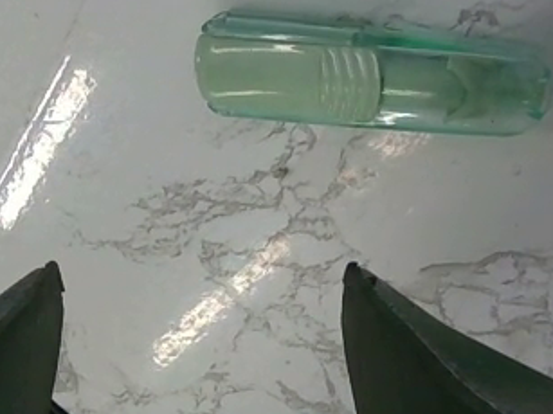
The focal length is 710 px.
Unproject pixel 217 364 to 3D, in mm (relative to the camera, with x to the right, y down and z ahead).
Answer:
(-22, 58, 261)

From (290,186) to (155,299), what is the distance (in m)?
0.078

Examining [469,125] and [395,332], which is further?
[469,125]

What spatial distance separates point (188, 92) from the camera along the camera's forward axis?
0.670 feet

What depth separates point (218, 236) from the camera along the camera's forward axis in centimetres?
22.8

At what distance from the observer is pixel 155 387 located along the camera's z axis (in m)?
0.283

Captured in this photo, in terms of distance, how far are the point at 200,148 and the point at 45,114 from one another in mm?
58

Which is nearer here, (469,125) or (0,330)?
(0,330)

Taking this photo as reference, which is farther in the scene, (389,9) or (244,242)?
(244,242)

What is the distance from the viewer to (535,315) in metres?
0.201

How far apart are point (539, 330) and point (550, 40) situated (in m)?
0.083

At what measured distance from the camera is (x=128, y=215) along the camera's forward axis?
0.238 m

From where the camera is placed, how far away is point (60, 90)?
22.1 centimetres

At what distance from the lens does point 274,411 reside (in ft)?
0.862

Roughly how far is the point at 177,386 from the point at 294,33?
160 mm

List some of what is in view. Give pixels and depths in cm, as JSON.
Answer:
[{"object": "green eraser", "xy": [364, 74], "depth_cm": 16.8}]

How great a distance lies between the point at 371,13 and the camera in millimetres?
173

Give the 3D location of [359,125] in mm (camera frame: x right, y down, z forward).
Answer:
(20, -20, 177)
